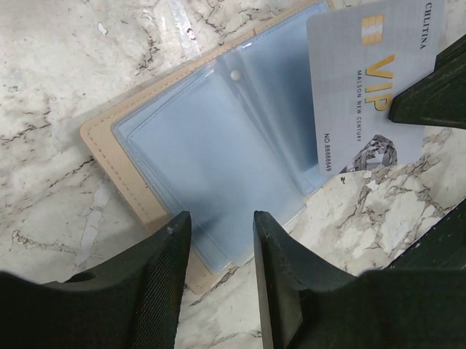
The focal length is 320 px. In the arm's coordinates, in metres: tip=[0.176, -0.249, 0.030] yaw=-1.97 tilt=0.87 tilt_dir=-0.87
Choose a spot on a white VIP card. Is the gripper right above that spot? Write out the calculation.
White VIP card: at (374, 39)
Going straight down, the gripper lands at: (207, 210)
Error right in the image ≈ 0.054 m
Error up in the image ≈ 0.079 m
Image right, in the arm's axes = (cos(yaw), sin(yaw)) = (cos(-1.97), sin(-1.97)) = (-0.389, -0.921)
Image up, in the arm's axes = (-sin(yaw), cos(yaw)) = (0.921, -0.389)
Move = error right × image right + error up × image up = 0.054 × (-0.389, -0.921) + 0.079 × (0.921, -0.389) = (0.052, -0.080) m
Goal = tip + move = (0.176, -0.249) + (0.052, -0.080) = (0.228, -0.329) m
Distance to move = √(0.052² + (-0.080)²) = 0.095 m
Lined up (within 0.02 m)? 0.095 ≥ 0.02, so no
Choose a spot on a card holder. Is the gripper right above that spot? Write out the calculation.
Card holder: at (218, 138)
Going straight down, the gripper lands at: (207, 210)
Error right in the image ≈ 0.006 m
Error up in the image ≈ 0.037 m
Image right, in the arm's axes = (cos(yaw), sin(yaw)) = (cos(-1.97), sin(-1.97)) = (-0.389, -0.921)
Image up, in the arm's axes = (-sin(yaw), cos(yaw)) = (0.921, -0.389)
Move = error right × image right + error up × image up = 0.006 × (-0.389, -0.921) + 0.037 × (0.921, -0.389) = (0.032, -0.020) m
Goal = tip + move = (0.176, -0.249) + (0.032, -0.020) = (0.208, -0.269) m
Distance to move = √(0.032² + (-0.020)²) = 0.038 m
Lined up (within 0.02 m)? 0.038 ≥ 0.02, so no
